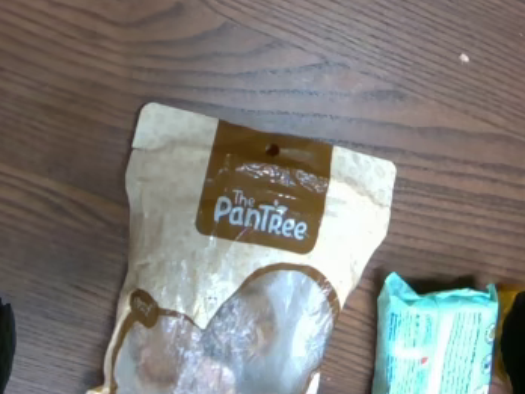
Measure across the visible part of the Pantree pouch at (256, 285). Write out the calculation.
Real span ≈ 12.8 cm
Edges: (128, 261), (343, 302)
Apparent span = √((343 − 128)² + (302 − 261)²) = 219 px
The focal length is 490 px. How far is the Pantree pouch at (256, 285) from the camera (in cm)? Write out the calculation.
Distance from the camera = focal length × real span ÷ apparent span = 490 × 12.8 ÷ 219 = 28.6 cm
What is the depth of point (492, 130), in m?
0.32
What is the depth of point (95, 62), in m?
0.28
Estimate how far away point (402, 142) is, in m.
0.31
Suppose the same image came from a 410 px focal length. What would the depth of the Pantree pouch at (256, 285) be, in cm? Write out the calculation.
Distance from the camera = focal length × real span ÷ apparent span = 410 × 12.8 ÷ 219 = 24.0 cm
